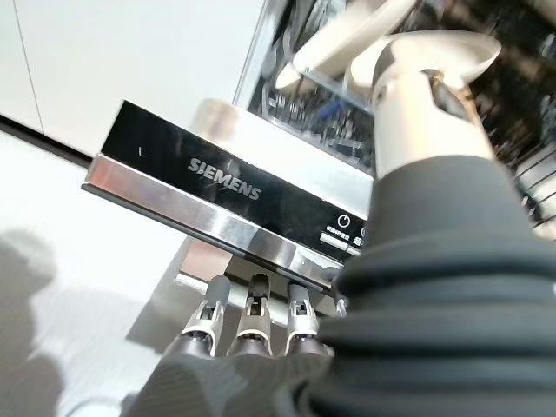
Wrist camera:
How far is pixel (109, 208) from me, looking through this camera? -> about 62.3 cm
